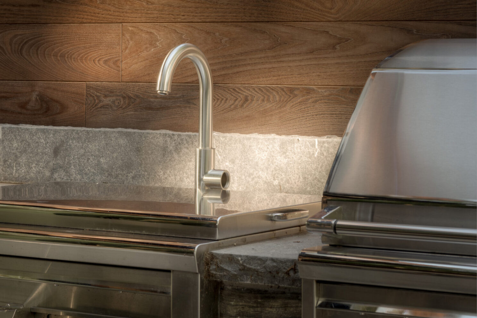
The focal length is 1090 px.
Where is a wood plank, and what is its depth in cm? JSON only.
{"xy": [226, 108], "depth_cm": 277.1}
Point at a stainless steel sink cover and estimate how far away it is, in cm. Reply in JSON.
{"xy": [111, 209], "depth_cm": 214.5}
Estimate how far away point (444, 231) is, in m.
1.840
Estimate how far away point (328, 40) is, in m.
2.645
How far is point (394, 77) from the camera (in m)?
2.057
